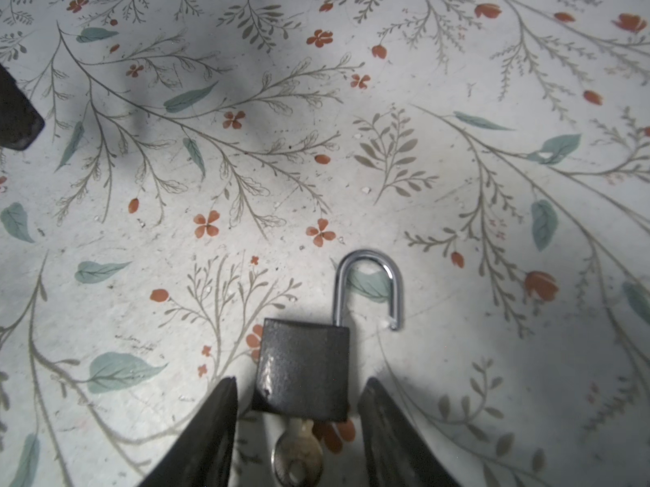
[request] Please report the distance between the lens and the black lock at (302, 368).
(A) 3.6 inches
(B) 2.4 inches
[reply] A
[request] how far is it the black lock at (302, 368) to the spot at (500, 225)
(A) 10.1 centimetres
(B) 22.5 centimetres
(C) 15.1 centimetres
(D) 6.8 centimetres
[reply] A
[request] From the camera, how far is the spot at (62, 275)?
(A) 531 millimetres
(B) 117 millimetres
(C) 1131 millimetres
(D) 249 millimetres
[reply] B
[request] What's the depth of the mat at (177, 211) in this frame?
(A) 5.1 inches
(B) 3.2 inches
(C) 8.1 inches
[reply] A
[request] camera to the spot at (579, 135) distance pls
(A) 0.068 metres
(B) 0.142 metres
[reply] B
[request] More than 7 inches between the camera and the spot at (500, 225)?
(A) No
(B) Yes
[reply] A
